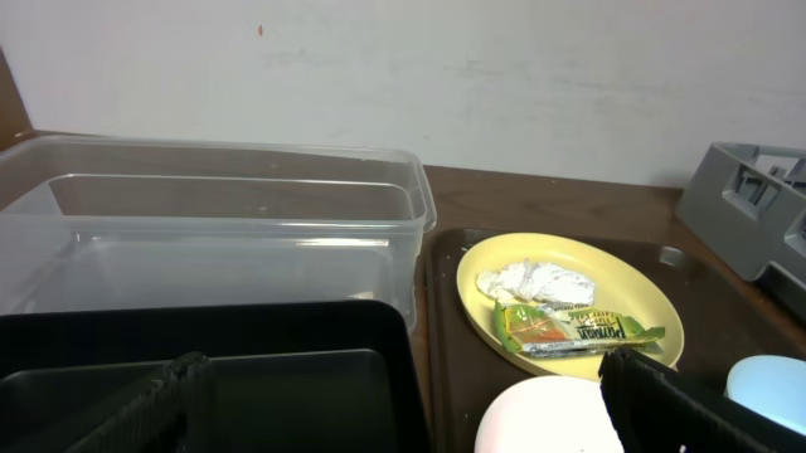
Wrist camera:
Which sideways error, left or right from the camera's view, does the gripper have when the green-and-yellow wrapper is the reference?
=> left
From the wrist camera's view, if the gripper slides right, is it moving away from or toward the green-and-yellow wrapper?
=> toward
